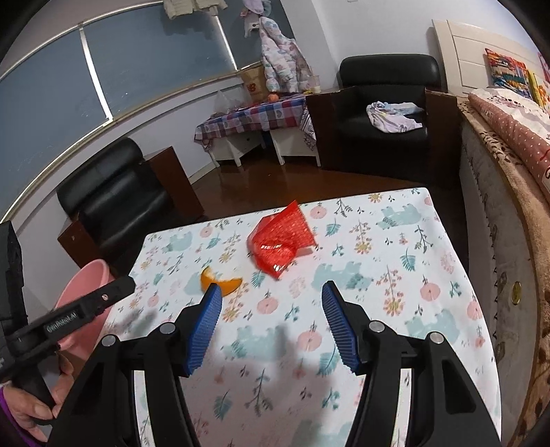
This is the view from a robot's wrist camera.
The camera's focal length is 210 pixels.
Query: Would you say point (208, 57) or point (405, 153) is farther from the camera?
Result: point (208, 57)
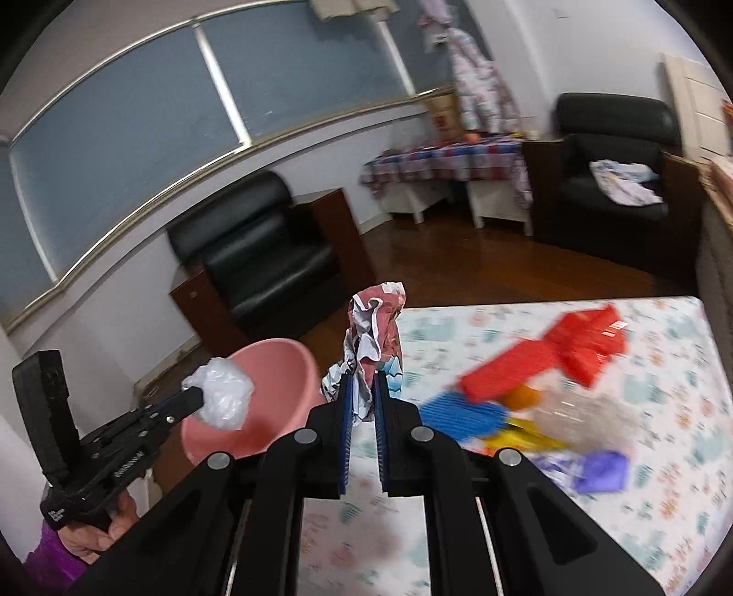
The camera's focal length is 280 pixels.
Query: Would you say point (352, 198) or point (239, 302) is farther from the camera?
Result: point (352, 198)
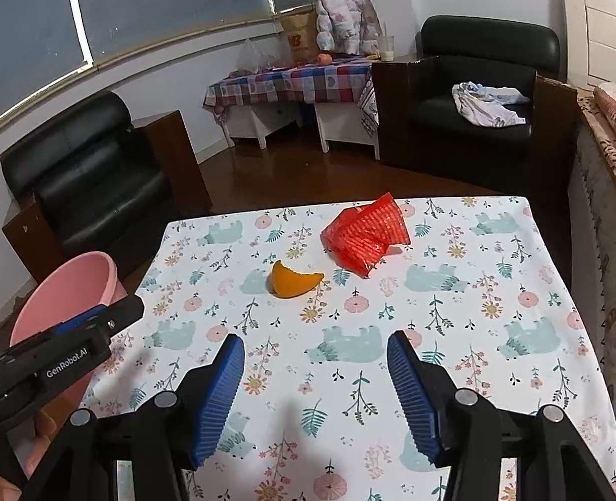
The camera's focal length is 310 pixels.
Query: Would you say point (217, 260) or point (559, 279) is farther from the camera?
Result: point (217, 260)
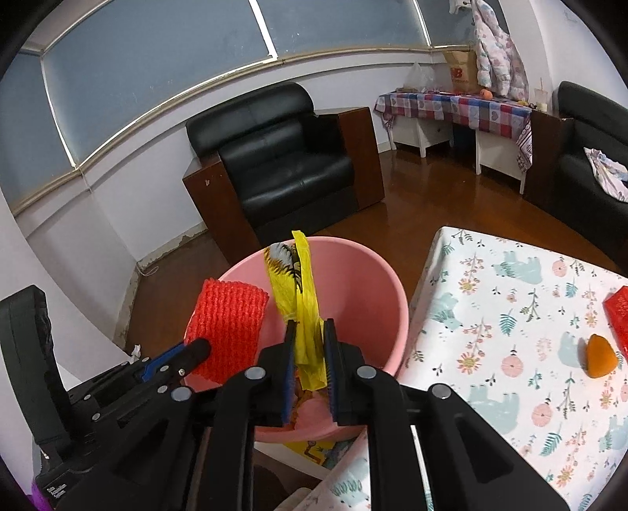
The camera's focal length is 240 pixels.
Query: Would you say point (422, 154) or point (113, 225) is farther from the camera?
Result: point (422, 154)
